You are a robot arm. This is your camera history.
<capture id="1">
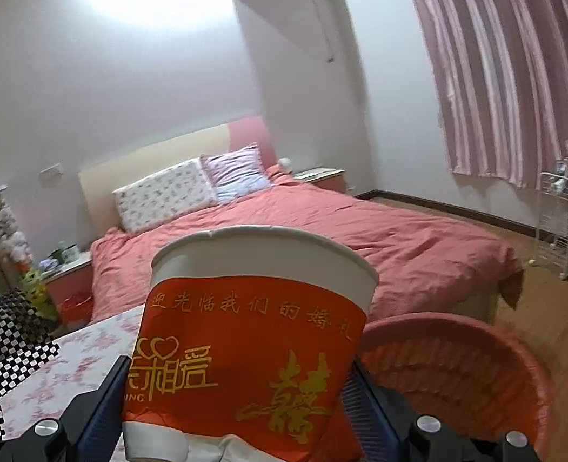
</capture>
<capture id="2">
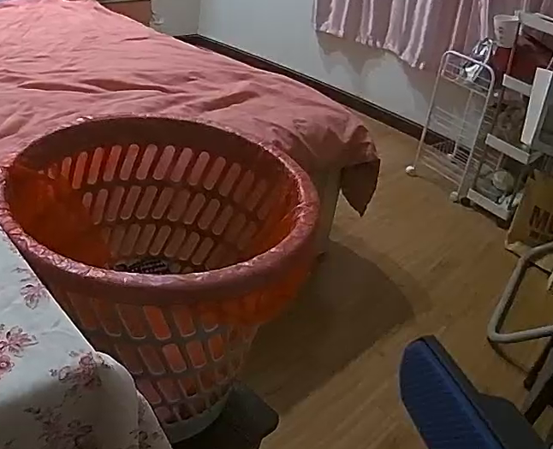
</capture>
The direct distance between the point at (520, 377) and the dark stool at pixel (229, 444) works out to 1.038 m.
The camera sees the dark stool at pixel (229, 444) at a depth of 0.517 m.
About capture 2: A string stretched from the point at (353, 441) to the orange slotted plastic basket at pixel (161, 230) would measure 0.706 m.
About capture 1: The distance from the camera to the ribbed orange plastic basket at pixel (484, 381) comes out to 0.322 m.
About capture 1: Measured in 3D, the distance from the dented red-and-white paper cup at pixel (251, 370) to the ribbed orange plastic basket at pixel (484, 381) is 0.373 m.
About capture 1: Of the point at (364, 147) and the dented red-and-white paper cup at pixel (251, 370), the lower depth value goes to the dented red-and-white paper cup at pixel (251, 370).
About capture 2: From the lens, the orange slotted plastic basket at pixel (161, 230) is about 0.583 m away.
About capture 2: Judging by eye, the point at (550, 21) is 1.691 m from the camera.
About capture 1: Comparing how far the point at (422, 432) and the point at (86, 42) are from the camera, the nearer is the point at (422, 432).
